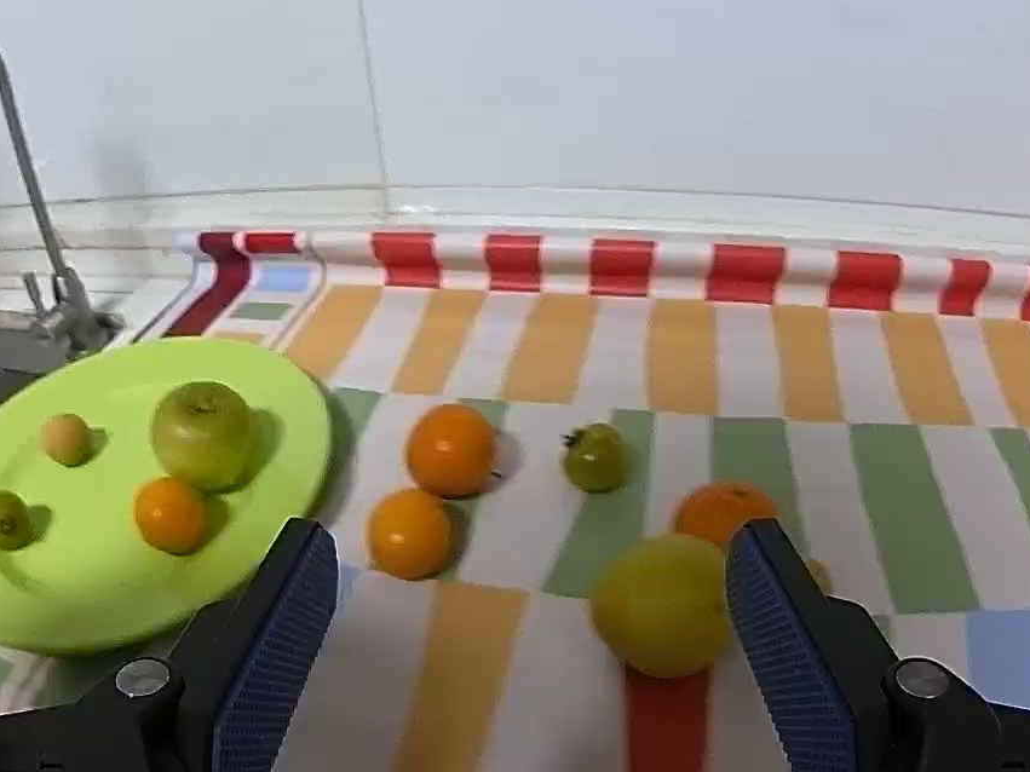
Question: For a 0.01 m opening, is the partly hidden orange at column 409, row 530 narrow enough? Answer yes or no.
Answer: no

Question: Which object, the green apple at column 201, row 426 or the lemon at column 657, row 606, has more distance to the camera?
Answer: The green apple is more distant.

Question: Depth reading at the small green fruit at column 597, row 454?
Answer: It's about 0.307 m away.

